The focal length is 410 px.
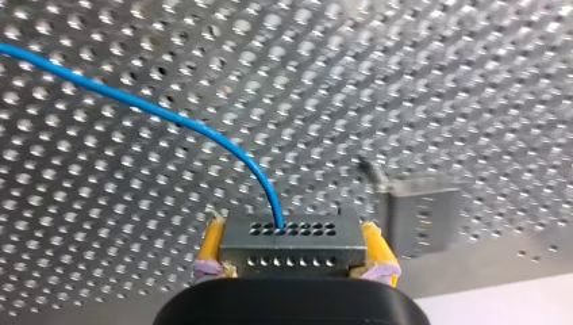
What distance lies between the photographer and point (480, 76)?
0.292m

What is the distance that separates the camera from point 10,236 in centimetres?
32.9

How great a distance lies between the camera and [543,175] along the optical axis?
33.5cm

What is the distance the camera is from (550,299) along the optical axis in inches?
16.47

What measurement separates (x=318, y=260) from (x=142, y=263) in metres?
0.280

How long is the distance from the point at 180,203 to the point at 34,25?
0.506 ft

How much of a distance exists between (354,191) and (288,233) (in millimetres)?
216

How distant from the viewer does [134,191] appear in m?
0.316

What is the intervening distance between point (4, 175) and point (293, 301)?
12.02 inches

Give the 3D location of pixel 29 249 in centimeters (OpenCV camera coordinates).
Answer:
(-21.3, 6.2, 33.6)

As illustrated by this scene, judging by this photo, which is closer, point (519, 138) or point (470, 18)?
point (470, 18)

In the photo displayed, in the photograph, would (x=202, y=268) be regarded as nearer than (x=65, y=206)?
Yes

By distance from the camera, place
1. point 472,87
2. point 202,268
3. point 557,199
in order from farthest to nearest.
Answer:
point 557,199
point 472,87
point 202,268

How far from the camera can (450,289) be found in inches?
15.49

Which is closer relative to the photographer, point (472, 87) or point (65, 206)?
point (472, 87)

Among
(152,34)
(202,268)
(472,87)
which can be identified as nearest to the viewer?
(202,268)

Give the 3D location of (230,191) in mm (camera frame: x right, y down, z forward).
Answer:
(-46, 14, 322)

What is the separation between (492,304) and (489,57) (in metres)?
0.254

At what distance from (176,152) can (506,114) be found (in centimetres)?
24.8

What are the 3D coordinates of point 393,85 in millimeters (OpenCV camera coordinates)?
(75, -63, 291)

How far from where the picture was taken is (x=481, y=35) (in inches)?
10.85

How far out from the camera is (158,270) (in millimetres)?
360

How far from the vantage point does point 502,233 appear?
14.29 inches
